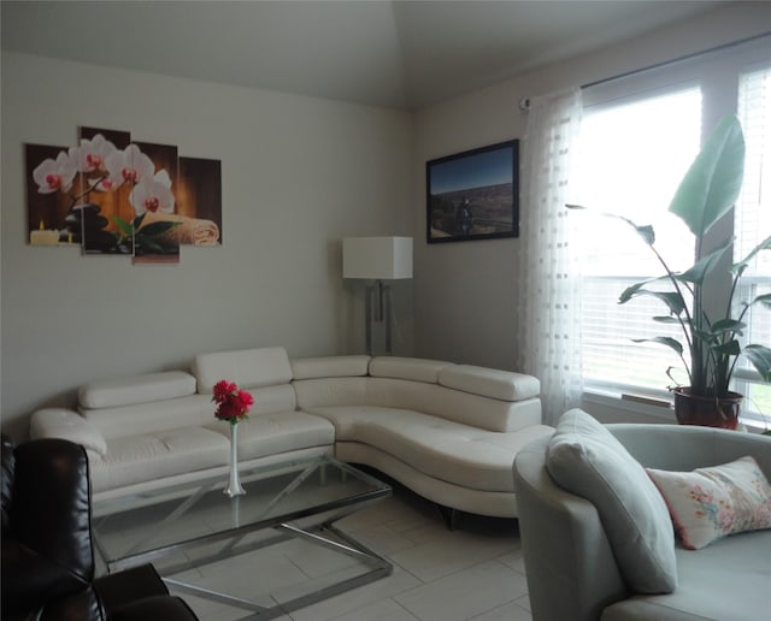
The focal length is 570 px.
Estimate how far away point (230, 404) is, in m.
2.60
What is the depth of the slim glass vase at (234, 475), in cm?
260.9
